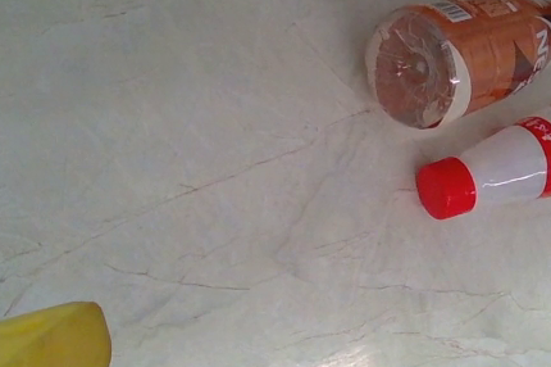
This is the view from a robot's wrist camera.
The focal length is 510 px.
In the wrist camera's image, what's the vertical gap between the white label near [452, 12] and the gripper's pointing direction?
Up: 1 inch
Right or left: which way to slide the gripper toward the white label near [452, 12]?
Right
distance gripper fingertips→the orange-brown bottle?
6 inches
tcp to the white label near [452, 12] along the approach axis, how far
6 inches
